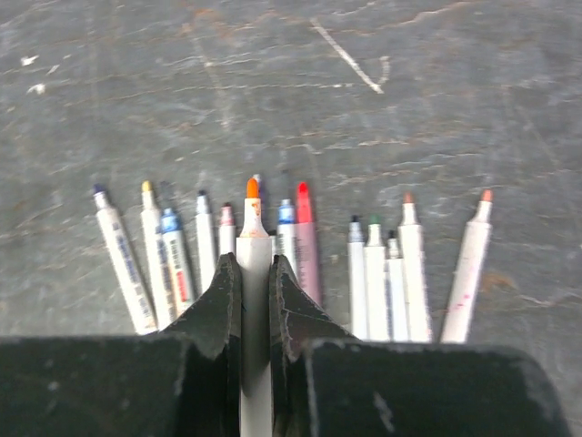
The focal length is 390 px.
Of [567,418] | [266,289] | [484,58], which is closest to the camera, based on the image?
[266,289]

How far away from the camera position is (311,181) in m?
0.253

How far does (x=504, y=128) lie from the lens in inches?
9.80

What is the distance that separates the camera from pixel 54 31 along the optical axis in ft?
0.910

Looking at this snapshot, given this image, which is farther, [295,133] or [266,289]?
[295,133]

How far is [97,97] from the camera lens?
0.269 metres

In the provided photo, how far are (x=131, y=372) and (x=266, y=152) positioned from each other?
0.232 meters

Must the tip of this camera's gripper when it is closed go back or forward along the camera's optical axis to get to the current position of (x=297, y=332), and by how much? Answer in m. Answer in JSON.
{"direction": "back", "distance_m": 0.072}

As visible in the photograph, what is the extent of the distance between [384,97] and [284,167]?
7.7cm

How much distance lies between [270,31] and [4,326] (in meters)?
0.273

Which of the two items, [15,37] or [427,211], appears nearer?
[427,211]

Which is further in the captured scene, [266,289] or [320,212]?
[320,212]

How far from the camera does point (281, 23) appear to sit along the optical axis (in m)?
0.266

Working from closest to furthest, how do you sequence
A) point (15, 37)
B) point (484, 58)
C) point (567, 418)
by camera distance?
1. point (567, 418)
2. point (484, 58)
3. point (15, 37)

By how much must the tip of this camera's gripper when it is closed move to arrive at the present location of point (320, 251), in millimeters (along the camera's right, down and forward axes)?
(31, 3, 99)

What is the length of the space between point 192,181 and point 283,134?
0.222ft

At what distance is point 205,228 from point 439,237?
0.476ft

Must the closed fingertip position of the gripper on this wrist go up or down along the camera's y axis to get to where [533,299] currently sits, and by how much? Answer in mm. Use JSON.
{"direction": "down", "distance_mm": 30}

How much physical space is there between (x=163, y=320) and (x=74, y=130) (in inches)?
5.86

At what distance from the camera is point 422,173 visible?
0.817 feet

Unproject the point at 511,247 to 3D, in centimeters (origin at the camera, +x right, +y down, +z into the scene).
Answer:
(13.0, 1.7, 24.1)

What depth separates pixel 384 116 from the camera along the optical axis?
0.834ft

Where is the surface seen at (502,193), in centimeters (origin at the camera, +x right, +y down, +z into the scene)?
(12.7, -1.5, 24.5)

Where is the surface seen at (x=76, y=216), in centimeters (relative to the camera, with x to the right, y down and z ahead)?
(-14.8, -0.2, 26.1)

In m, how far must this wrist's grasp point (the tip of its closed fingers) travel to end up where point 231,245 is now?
0.100

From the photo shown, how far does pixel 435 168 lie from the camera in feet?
0.816

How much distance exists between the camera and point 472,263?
23.2 centimetres
